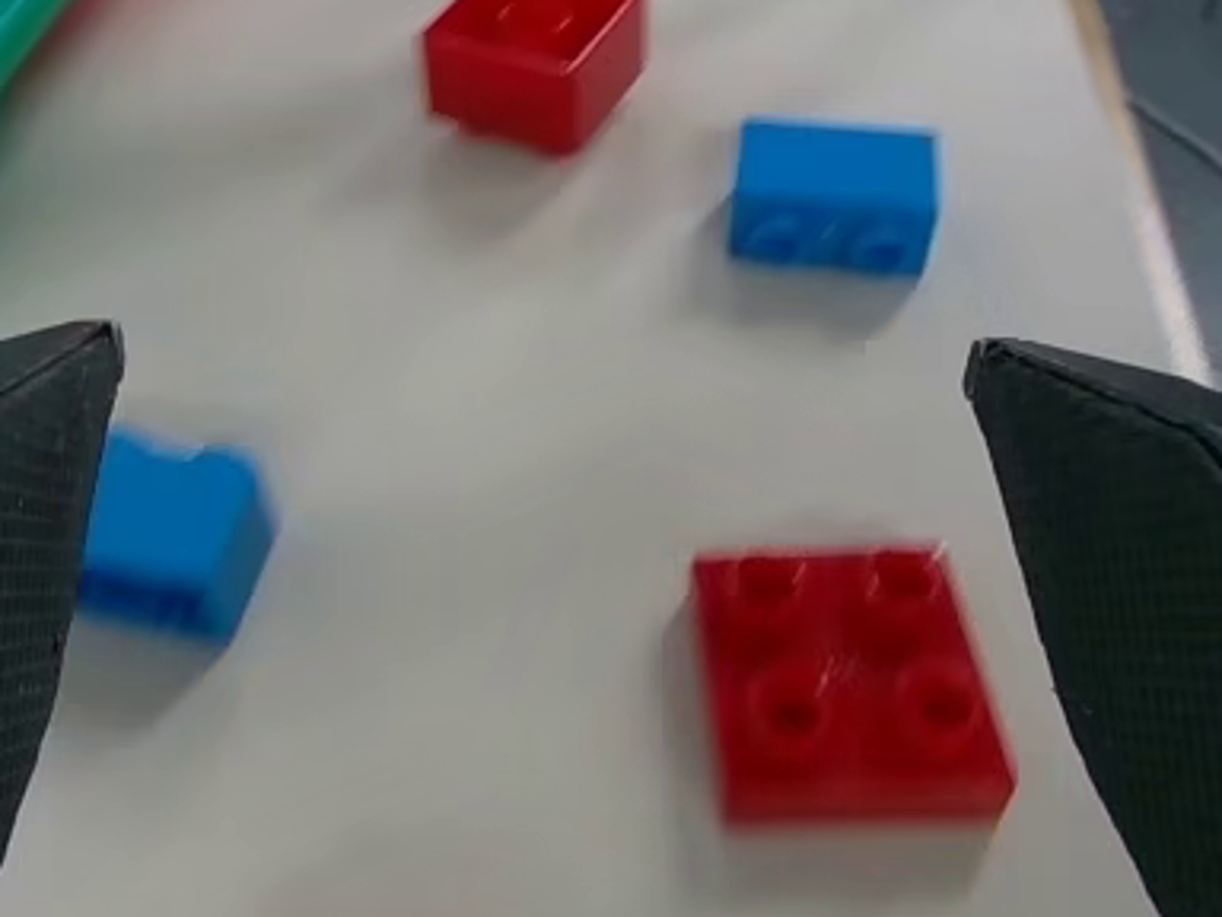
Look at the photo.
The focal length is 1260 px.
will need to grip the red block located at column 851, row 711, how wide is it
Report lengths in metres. 0.031 m
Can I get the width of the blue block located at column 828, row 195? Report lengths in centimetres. 3.2 cm
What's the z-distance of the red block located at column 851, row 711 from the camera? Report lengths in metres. 0.143 m
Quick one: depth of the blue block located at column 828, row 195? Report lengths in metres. 0.201 m
